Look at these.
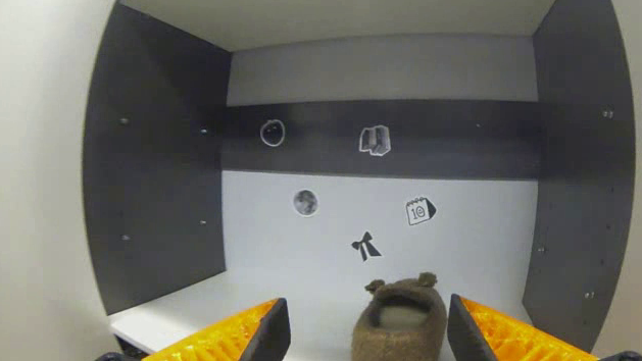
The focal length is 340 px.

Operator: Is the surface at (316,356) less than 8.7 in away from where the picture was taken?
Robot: No
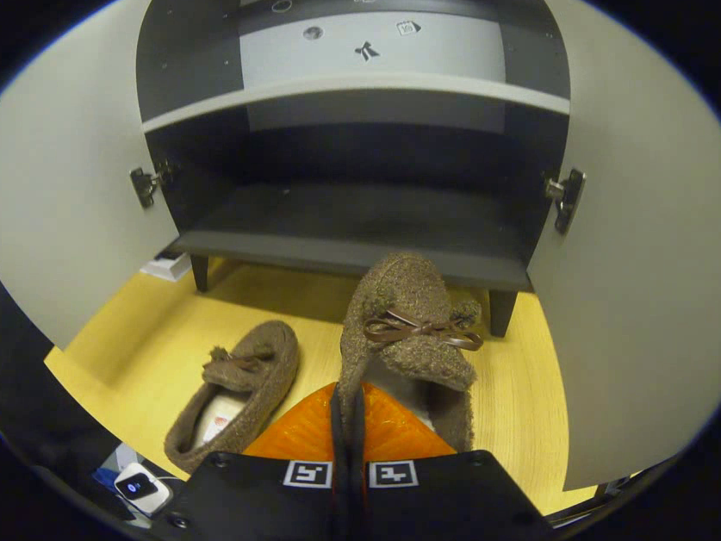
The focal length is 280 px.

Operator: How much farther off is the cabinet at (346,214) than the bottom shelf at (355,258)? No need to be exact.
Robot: Roughly 3 in
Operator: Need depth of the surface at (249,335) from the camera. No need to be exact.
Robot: Roughly 11 in
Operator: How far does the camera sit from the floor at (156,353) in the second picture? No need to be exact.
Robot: Roughly 12 in
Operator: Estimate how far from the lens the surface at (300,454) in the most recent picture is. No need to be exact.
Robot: Roughly 3 in
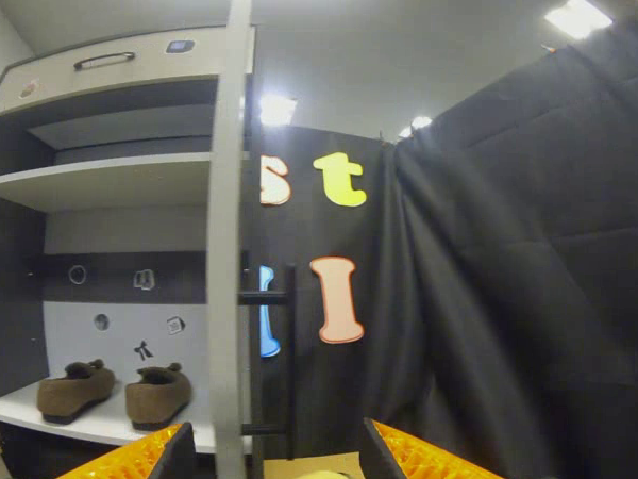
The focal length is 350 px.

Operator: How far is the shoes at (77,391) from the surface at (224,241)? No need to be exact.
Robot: Roughly 18 in
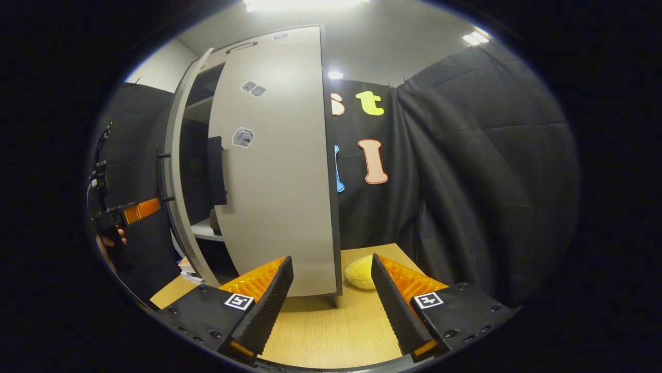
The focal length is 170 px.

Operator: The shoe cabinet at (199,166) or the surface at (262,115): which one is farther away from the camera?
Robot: The shoe cabinet at (199,166)
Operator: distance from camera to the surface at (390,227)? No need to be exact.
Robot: Roughly 42 in
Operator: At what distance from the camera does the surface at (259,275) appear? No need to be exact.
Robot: Roughly 4 in
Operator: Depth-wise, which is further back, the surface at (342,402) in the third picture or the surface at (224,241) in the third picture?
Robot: The surface at (342,402) in the third picture
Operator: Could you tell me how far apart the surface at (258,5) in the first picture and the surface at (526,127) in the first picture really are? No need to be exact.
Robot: Roughly 15 in
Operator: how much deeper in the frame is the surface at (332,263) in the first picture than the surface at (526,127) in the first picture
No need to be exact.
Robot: Roughly 4 in
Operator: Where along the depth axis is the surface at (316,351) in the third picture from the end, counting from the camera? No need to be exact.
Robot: Roughly 12 in
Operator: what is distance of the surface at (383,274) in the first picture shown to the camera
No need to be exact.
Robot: Roughly 17 in
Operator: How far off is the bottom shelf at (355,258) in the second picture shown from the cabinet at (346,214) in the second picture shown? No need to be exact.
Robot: Roughly 4 in
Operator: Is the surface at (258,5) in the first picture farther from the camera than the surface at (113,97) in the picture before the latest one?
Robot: No
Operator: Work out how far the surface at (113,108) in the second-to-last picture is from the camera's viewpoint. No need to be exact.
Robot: Roughly 20 in
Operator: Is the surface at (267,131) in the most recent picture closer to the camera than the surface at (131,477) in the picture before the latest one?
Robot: No
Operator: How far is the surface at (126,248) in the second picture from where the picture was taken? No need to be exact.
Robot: Roughly 9 in
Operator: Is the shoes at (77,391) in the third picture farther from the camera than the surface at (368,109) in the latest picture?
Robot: No
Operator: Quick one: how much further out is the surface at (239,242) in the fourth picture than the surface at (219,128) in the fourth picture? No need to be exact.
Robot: Roughly 2 in
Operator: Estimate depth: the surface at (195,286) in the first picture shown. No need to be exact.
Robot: Roughly 18 in
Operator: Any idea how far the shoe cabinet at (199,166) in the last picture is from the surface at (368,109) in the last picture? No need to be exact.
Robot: Roughly 45 in
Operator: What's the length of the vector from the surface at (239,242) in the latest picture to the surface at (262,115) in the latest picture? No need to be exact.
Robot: Roughly 11 in
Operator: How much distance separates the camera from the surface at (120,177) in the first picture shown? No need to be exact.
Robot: Roughly 13 in
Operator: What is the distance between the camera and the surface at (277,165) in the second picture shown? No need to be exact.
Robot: Roughly 19 in
